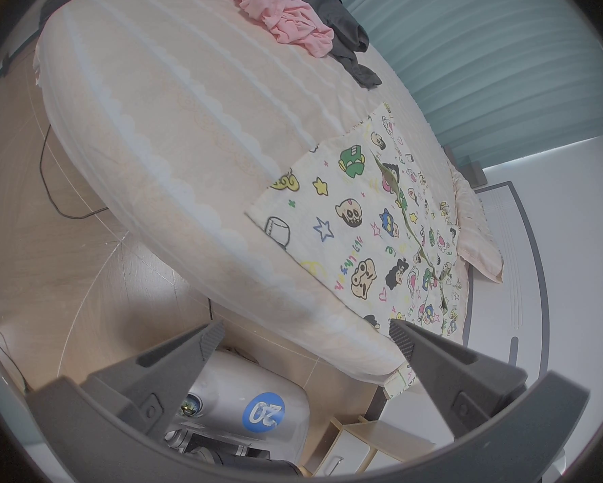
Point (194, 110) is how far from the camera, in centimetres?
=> It's roughly 12.1cm from the lens.
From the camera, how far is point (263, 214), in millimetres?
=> Roughly 142mm from the viewpoint.
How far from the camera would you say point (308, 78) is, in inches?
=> About 8.6in.
